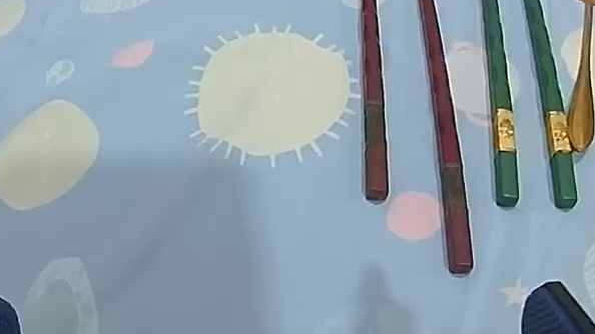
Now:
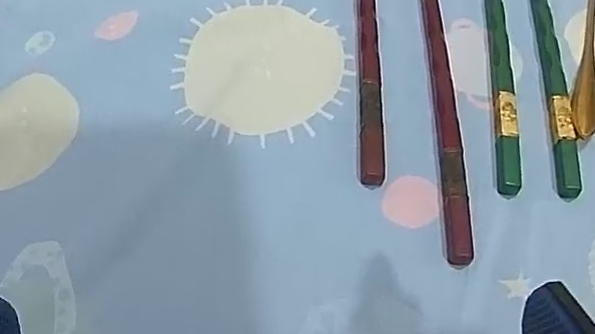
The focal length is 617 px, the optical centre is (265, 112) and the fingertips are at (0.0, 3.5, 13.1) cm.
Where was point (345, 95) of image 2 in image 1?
[350, 117]
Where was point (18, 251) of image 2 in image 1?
[42, 267]
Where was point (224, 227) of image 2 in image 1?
[237, 243]
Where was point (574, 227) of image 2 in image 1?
[571, 236]
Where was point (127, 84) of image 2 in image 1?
[144, 109]
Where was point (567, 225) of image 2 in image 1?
[564, 234]
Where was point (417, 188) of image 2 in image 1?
[419, 202]
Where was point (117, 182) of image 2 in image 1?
[135, 202]
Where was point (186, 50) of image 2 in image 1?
[200, 77]
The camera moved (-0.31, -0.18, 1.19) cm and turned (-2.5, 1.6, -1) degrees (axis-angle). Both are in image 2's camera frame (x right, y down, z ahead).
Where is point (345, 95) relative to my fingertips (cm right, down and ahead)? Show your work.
In image 1: (350, 117)
Lens distortion: small
With the camera's turn undone = (350, 117) rotated by (2.5, -1.6, 1) degrees = (333, 91)
Parallax in x = 333 - 345 = -12 px
Pixels from centre = 333 - 265 = 68 px
Depth = (focal length * move right - pixels from centre * move ahead) / parallax = (617 * (-0.31) - 68 * 1.19) / (-12) = (-191.27 - 80.92) / (-12) = -272.19 / (-12) = 22.7 cm
Right of the camera = (x - centre x) * depth / focal length = (345 - 265) * 22.7 / 617 = 2.9 cm
Down from the camera = (y - centre y) * depth / focal length = (95 - 112) * 22.7 / 617 = -0.6 cm
From the fingertips = (right, down, depth) - fingertips = (2.9, -0.6, 22.7) - (0.0, 3.5, 13.1) = (2.9, -4.1, 9.6) cm
Would closing now pinch that exact spot? no
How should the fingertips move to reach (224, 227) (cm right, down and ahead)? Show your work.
In image 1: (237, 243)
Lens distortion: small
With the camera's turn undone = (237, 243) rotated by (2.5, -1.6, 1) degrees = (218, 215)
Parallax in y = 215 - 227 = -12 px
Pixels from centre = 215 - 112 = 103 px
Depth = (focal length * move down - pixels from centre * move ahead) / parallax = (617 * (-0.18) - 103 * 1.19) / (-12) = (-111.06 - 122.57) / (-12) = -233.63 / (-12) = 19.5 cm
Right of the camera = (x - centre x) * depth / focal length = (224 - 265) * 19.5 / 617 = -1.3 cm
Down from the camera = (y - centre y) * depth / focal length = (227 - 112) * 19.5 / 617 = 3.6 cm
From the fingertips = (right, down, depth) - fingertips = (-1.3, 3.6, 19.5) - (0.0, 3.5, 13.1) = (-1.3, 0.1, 6.4) cm
Would closing now pinch that exact spot? no
